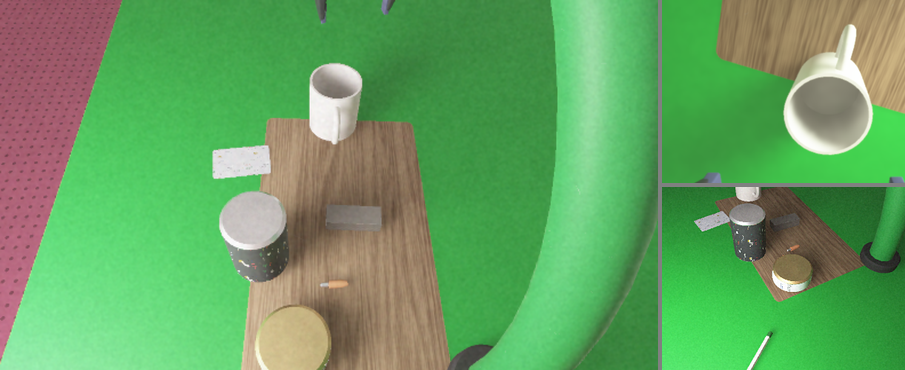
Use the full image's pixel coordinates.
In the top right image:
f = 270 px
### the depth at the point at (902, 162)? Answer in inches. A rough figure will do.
13 inches or so.

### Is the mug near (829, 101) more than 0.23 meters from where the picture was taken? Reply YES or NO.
YES

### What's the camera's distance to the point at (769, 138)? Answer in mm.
353 millimeters or so.

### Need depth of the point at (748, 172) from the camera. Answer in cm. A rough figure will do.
38 centimeters from the camera.

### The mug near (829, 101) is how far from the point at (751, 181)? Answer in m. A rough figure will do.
0.17 meters

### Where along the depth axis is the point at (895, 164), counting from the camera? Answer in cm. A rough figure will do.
33 centimeters, roughly.

